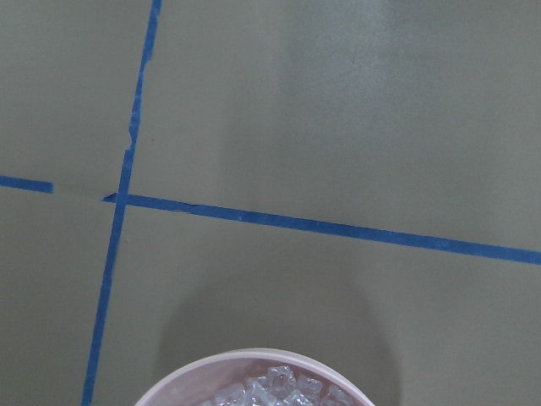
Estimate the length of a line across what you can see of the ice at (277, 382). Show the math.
Actual size ~ 2.1 cm
Edge pixels: (268, 385), (295, 379)
Size in the image = sqrt((295 - 268)**2 + (385 - 379)**2) = 28 px
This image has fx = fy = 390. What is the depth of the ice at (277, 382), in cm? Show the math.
Distance from the camera = focal length * actual size / size in the image = 390 * 2.1 / 28 = 29.2 cm
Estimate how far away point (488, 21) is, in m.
0.328
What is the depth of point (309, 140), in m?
0.341
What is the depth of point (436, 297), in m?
0.314
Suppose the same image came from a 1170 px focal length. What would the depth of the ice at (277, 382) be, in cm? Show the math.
Distance from the camera = focal length * actual size / size in the image = 1170 * 2.1 / 28 = 87.8 cm
